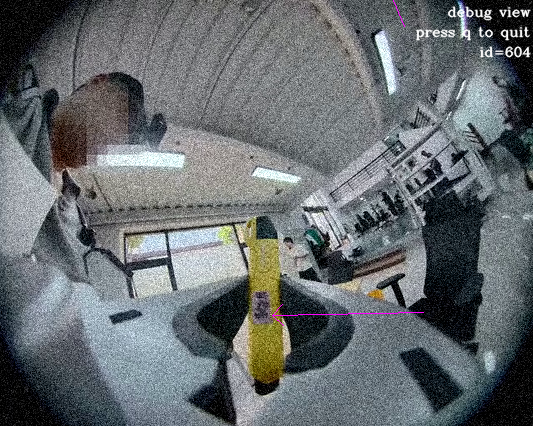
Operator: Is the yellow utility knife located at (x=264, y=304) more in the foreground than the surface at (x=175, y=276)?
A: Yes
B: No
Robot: A: Yes
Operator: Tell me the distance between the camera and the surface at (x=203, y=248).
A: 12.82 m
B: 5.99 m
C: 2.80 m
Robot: C: 2.80 m
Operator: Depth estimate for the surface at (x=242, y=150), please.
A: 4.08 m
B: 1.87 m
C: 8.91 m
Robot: B: 1.87 m
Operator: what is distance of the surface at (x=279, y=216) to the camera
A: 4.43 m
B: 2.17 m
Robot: A: 4.43 m
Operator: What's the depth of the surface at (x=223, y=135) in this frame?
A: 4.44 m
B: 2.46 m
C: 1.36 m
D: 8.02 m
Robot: C: 1.36 m
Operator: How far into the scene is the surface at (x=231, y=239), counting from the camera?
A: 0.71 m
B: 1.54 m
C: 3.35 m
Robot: C: 3.35 m
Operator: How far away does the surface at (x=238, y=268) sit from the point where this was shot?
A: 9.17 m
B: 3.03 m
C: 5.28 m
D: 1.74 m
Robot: B: 3.03 m
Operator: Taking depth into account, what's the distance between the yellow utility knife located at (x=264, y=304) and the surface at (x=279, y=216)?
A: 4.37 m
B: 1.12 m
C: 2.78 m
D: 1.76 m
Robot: A: 4.37 m
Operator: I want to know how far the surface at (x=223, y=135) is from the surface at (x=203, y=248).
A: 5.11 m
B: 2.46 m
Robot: B: 2.46 m
